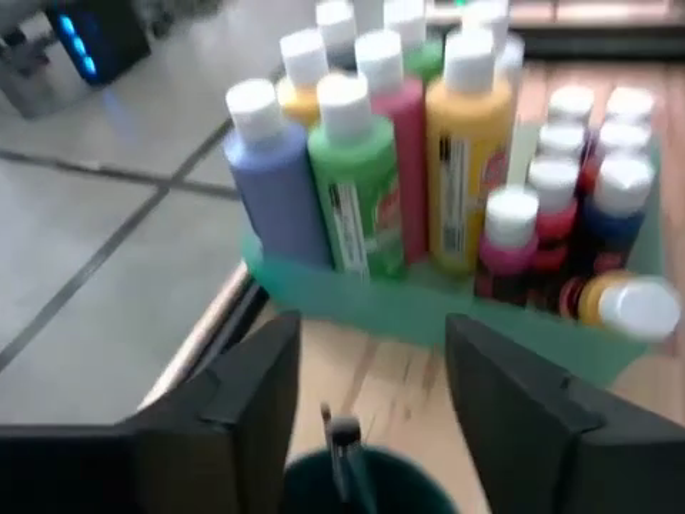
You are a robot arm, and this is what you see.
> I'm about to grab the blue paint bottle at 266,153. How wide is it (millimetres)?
43 mm
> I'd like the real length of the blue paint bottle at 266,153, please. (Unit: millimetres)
109 mm
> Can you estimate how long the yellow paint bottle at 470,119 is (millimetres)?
156 mm
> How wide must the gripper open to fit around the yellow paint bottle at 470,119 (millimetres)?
46 mm
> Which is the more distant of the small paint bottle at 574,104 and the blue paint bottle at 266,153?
the small paint bottle
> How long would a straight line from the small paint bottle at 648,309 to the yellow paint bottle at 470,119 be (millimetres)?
130 mm
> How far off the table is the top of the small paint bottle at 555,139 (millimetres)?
101 mm
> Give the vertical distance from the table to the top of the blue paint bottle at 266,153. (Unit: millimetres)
164 mm
